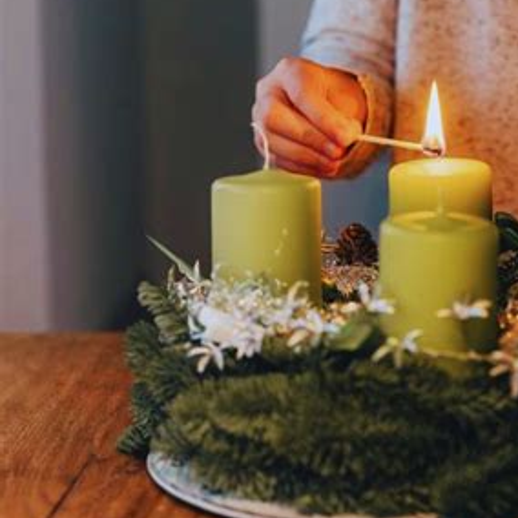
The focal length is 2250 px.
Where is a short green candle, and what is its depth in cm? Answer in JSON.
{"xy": [438, 278], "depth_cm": 112.7}
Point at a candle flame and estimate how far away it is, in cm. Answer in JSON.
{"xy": [435, 124], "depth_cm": 133.1}
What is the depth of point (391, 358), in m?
1.127
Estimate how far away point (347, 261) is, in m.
1.373
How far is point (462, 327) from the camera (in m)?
1.132
